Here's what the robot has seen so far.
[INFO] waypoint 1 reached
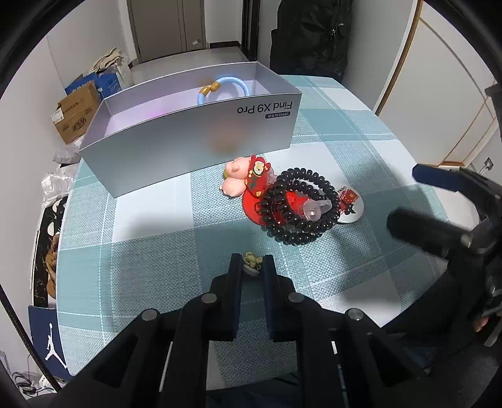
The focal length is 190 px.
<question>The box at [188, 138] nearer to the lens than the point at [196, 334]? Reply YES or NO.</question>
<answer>NO</answer>
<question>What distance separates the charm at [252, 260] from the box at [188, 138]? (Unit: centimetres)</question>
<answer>Approx. 9.9 cm</answer>
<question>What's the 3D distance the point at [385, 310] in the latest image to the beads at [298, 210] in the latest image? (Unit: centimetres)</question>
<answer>Approx. 10.6 cm</answer>
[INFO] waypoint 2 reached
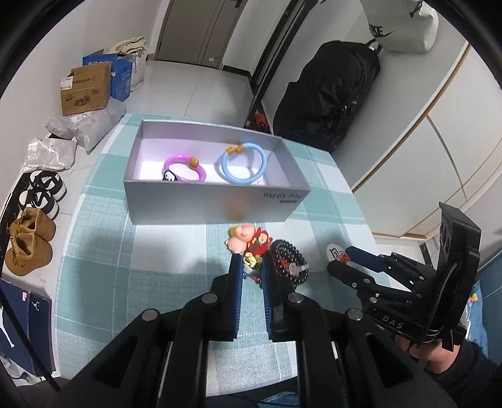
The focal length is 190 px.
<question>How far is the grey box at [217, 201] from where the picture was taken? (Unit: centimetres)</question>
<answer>Approx. 17.3 cm</answer>
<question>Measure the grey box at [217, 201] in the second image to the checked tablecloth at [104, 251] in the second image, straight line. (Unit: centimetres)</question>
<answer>Approx. 12.1 cm</answer>
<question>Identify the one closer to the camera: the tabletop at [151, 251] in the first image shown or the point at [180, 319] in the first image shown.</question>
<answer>The point at [180, 319] in the first image shown</answer>
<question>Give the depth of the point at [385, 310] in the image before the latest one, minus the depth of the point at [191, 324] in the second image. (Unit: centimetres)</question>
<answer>4.6 cm</answer>
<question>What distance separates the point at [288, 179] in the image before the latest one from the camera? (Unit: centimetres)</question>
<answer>Approx. 13.6 cm</answer>
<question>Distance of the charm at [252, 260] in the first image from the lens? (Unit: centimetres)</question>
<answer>Approx. 12.1 cm</answer>
